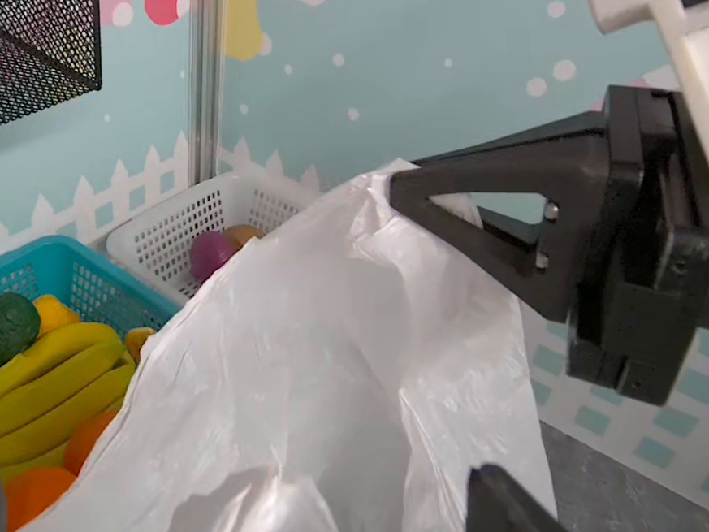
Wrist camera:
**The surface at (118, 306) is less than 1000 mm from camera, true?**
yes

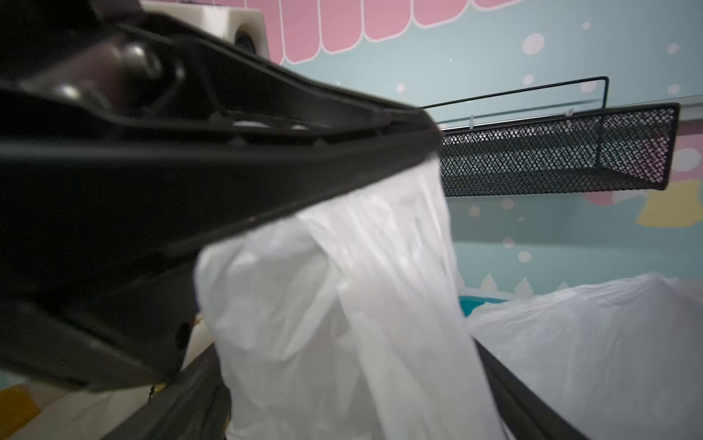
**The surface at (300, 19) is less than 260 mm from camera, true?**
no

